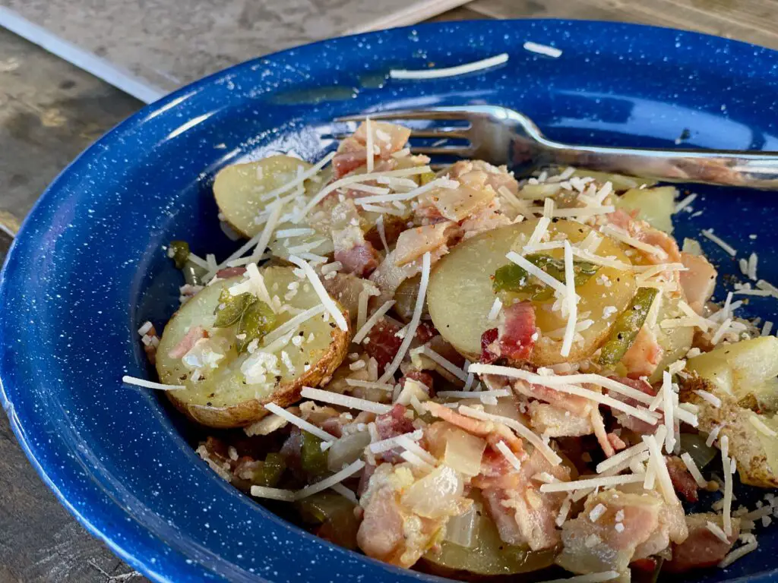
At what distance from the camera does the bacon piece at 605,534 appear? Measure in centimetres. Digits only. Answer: 24.5
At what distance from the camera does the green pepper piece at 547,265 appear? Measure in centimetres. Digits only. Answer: 26.5
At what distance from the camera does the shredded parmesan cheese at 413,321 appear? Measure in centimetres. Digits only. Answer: 28.1
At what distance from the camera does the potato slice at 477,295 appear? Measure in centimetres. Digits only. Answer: 27.3
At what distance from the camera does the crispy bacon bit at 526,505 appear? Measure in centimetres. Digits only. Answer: 24.9
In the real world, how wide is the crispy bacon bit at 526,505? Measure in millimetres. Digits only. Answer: 17
